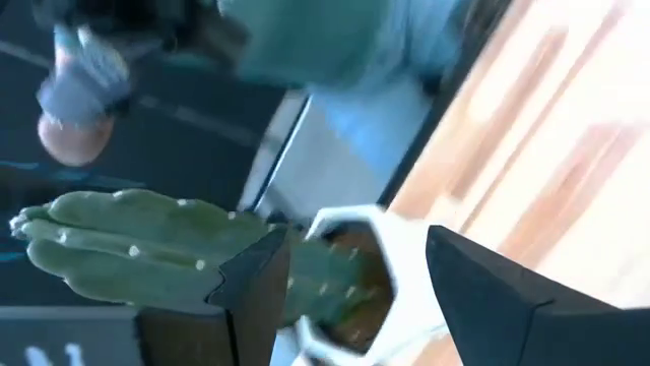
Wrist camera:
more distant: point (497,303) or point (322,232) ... point (322,232)
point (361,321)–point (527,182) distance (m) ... 0.209
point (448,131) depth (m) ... 0.394
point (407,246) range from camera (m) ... 0.271
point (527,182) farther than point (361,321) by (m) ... 0.043
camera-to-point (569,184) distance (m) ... 0.296
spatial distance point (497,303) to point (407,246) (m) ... 0.207
